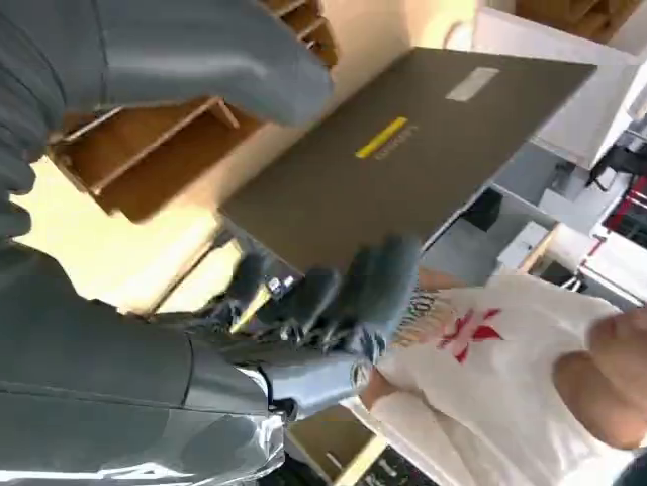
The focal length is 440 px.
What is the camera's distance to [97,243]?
1.374 ft

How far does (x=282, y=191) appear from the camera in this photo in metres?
0.481

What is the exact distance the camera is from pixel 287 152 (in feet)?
1.746

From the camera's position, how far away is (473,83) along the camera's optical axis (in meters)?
0.489

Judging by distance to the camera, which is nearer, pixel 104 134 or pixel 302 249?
pixel 104 134

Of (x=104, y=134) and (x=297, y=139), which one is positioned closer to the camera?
(x=104, y=134)

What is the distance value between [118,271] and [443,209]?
0.331m

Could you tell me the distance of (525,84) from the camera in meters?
0.452

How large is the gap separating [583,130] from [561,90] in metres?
0.286

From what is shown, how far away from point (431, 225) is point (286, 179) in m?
0.192

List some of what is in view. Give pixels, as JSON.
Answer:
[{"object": "tray", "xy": [144, 152]}]

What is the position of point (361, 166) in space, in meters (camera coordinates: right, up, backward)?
(0.040, 0.080, -0.460)

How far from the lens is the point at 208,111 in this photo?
31.7 centimetres

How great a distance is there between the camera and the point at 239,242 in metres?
0.554

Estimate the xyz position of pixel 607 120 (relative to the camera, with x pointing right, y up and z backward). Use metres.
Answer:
(0.410, 0.176, -0.622)

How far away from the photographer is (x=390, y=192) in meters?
0.414

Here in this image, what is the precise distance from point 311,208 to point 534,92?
25.3cm
